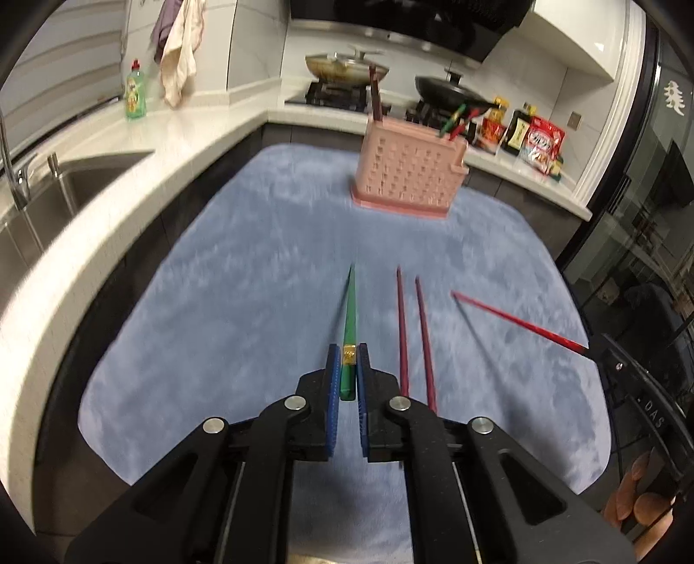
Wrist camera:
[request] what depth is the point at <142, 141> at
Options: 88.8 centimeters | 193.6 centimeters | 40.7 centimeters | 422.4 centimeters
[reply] 40.7 centimeters
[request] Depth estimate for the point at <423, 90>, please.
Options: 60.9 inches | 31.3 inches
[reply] 31.3 inches
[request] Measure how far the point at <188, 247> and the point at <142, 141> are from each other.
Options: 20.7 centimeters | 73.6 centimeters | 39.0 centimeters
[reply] 39.0 centimeters
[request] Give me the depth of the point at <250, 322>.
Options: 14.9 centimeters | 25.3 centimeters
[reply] 25.3 centimeters
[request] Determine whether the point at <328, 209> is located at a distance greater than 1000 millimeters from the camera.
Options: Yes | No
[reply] No
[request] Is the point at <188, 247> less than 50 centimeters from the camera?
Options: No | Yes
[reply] Yes
